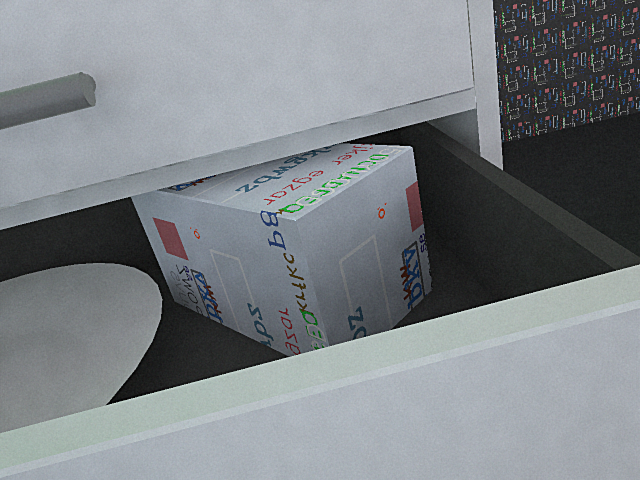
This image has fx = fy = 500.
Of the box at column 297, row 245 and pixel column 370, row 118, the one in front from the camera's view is the box at column 297, row 245.
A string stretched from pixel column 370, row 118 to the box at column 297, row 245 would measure 8 centimetres.
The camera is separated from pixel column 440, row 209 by 26 centimetres.
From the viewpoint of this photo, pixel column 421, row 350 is 9 centimetres away.
